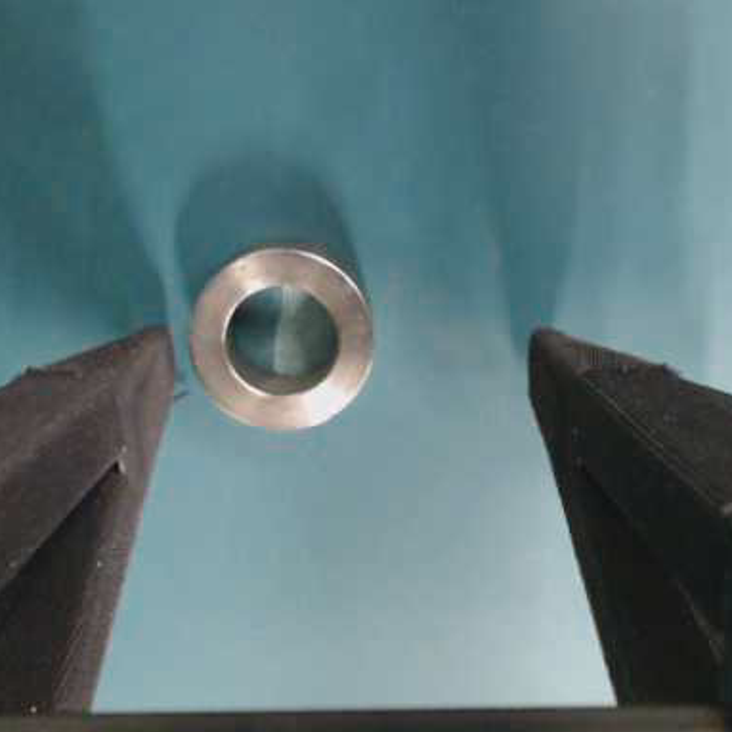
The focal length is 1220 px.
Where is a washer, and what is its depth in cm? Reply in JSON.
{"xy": [268, 400], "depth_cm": 14.7}
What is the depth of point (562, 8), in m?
0.151
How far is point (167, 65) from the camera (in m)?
0.150
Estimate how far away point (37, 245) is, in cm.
15.3
